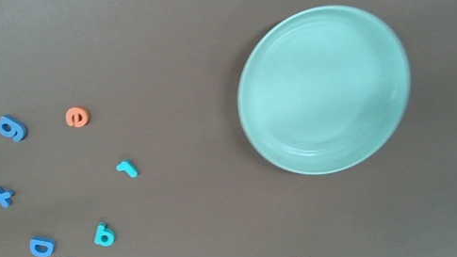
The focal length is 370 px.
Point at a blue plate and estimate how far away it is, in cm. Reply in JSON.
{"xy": [323, 97], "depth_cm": 44.2}
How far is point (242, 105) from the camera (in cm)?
42.2
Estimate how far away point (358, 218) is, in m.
0.507
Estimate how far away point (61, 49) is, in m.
0.422
